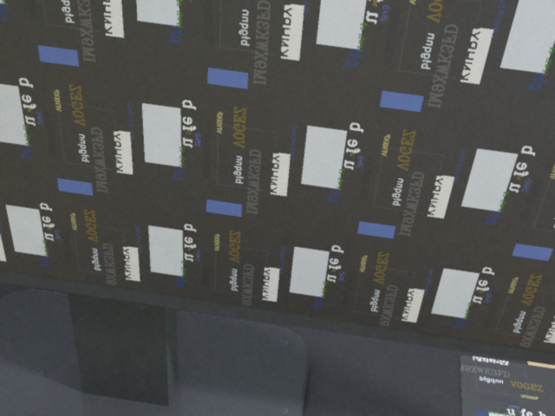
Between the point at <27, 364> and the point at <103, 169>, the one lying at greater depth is the point at <27, 364>.
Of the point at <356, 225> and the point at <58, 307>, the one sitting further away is the point at <58, 307>.
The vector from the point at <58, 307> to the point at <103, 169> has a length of 0.22 m.
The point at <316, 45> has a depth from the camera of 0.33 m.
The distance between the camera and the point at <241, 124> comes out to 0.36 m.
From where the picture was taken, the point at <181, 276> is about 0.42 m away.
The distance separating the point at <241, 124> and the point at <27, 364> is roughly 0.27 m.
